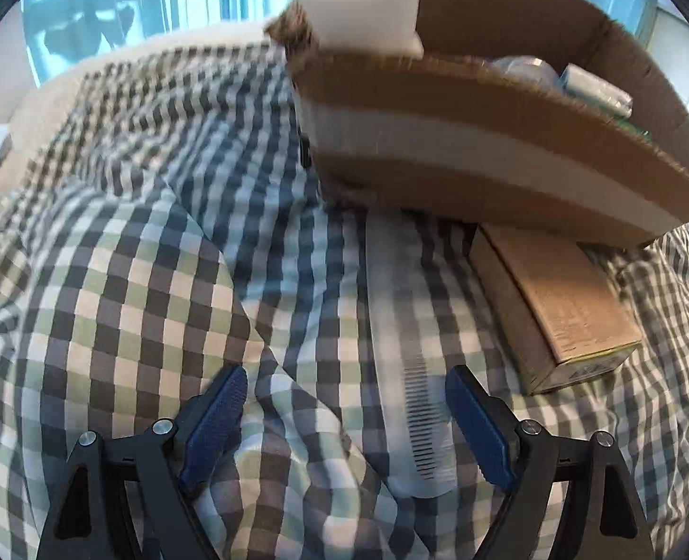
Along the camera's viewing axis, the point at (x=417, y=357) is 11.6 cm out.
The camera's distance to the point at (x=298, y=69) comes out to 7.0 cm.
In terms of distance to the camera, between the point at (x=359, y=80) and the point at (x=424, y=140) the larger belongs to the point at (x=424, y=140).
